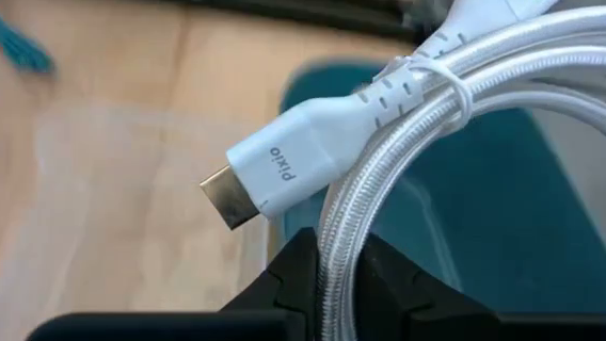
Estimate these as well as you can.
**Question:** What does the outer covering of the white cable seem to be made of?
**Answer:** Braided fabric

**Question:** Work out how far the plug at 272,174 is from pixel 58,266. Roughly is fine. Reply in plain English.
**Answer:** approx 23 cm

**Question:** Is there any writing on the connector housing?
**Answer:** Yes, there is.

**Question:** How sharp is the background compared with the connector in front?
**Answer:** The background is much blurrier.

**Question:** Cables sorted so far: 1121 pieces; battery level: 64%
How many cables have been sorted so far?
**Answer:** 1121 pieces

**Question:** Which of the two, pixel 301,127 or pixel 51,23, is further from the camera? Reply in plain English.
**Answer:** pixel 51,23

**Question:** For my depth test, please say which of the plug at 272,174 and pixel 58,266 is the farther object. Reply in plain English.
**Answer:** My answer is pixel 58,266.

